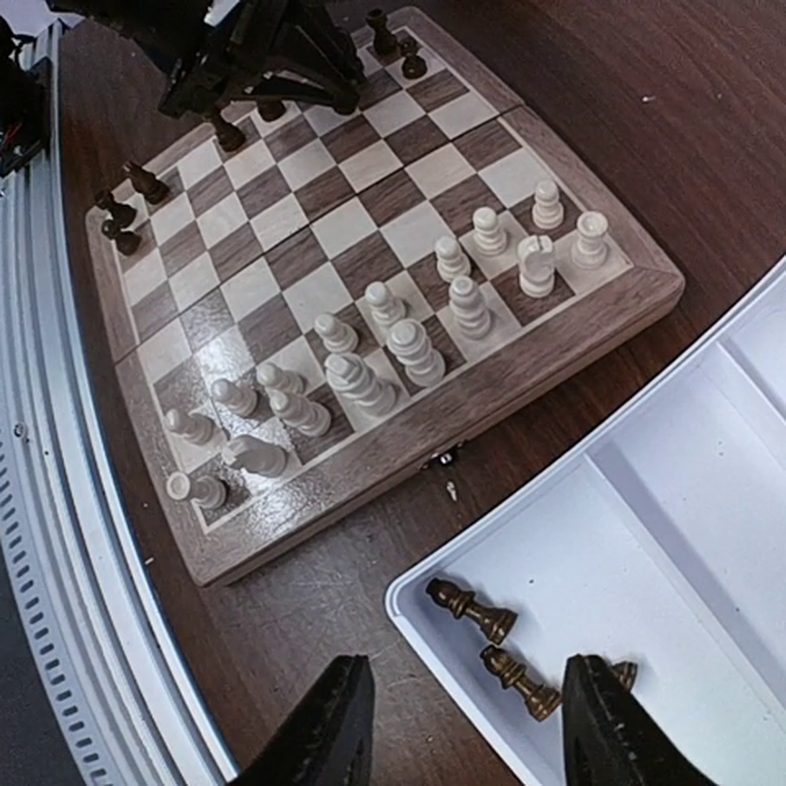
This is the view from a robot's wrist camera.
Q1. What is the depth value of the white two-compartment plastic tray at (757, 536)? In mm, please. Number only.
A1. 234

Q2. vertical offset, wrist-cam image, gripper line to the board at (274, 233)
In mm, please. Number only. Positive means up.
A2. 49

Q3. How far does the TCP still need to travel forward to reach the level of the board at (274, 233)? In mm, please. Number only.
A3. 241

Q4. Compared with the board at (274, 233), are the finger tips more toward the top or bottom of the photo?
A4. bottom

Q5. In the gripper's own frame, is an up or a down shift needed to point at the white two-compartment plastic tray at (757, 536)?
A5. down

